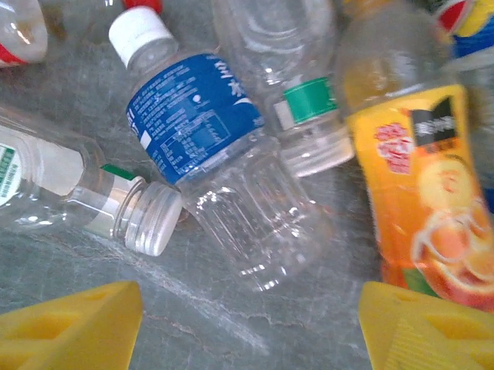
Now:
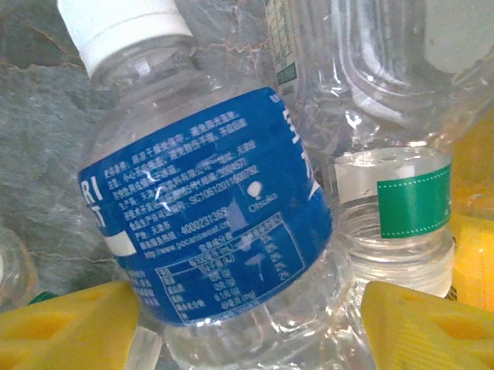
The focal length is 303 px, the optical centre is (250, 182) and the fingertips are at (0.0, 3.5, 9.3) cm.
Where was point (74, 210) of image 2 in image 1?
[126, 129]
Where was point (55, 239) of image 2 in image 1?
[114, 148]
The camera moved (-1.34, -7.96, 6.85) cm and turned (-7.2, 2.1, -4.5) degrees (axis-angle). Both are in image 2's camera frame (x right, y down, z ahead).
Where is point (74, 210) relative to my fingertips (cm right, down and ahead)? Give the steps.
Same point in image 1: (126, 129)
Lens distortion: small
Without the rotation = (126, 129) rotated by (7.2, -2.1, 4.5) degrees = (115, 77)
Shift in y = 77 - 210 = -133 px
Pixels from centre = 77 - 182 = -105 px
Depth = (focal length * move down - pixels from centre * move ahead) / shift = (303 * (-7.96) - (-105) * 6.85) / (-133) = (-2411.88 - (-719.25)) / (-133) = -1692.63 / (-133) = 12.7 cm
Right of the camera = (x - centre x) * depth / focal length = (74 - 250) * 12.7 / 303 = -7.4 cm
Down from the camera = (y - centre y) * depth / focal length = (210 - 182) * 12.7 / 303 = 1.2 cm
Offset = (right, down, depth) - fingertips = (-7.4, 1.2, 12.7) - (0.0, 3.5, 9.3) = (-7.4, -2.3, 3.4) cm
If I closed now, would that point be between the fingertips? no
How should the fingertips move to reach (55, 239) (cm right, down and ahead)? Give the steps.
Same point in image 1: (114, 148)
Lens distortion: small
Without the rotation = (114, 148) rotated by (7.2, -2.1, 4.5) degrees = (102, 96)
Shift in y = 96 - 239 = -143 px
Pixels from centre = 96 - 182 = -86 px
Depth = (focal length * move down - pixels from centre * move ahead) / shift = (303 * (-7.96) - (-86) * 6.85) / (-143) = (-2411.88 - (-589.1)) / (-143) = -1822.78 / (-143) = 12.7 cm
Right of the camera = (x - centre x) * depth / focal length = (55 - 250) * 12.7 / 303 = -8.2 cm
Down from the camera = (y - centre y) * depth / focal length = (239 - 182) * 12.7 / 303 = 2.4 cm
Offset = (right, down, depth) - fingertips = (-8.2, 2.4, 12.7) - (0.0, 3.5, 9.3) = (-8.2, -1.1, 3.4) cm
If I closed now, would that point be between the fingertips? no
